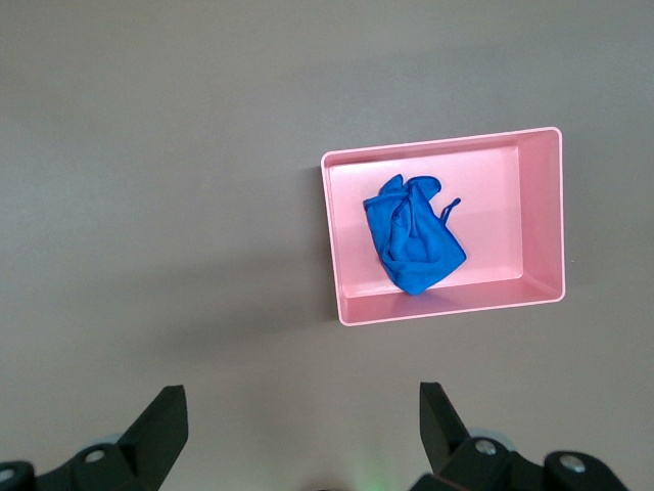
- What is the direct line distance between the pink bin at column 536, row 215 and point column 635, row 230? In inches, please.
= 7.4
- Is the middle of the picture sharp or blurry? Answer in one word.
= Sharp
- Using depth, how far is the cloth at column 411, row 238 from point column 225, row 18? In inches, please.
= 17.0
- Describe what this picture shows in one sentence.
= A blue drawstring pouch lies in a pink rectangular bin on a plain grey surface, with two black gripper fingers at the bottom edge of the view.
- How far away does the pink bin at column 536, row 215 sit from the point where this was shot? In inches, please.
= 23.4
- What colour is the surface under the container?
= Grey
